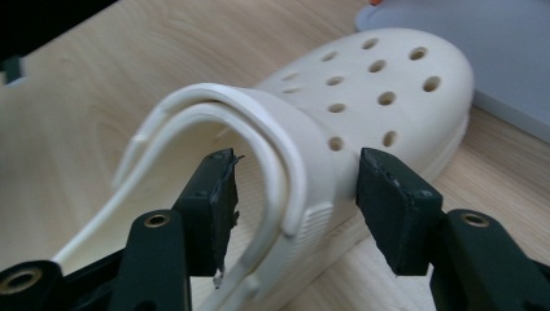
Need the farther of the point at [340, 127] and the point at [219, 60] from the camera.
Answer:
The point at [219, 60]
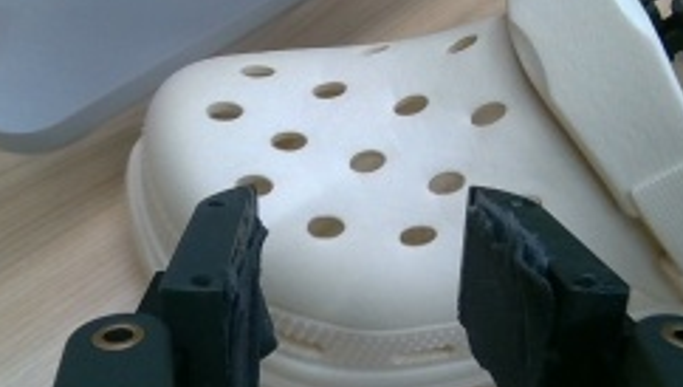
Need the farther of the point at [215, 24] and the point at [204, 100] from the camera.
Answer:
The point at [215, 24]
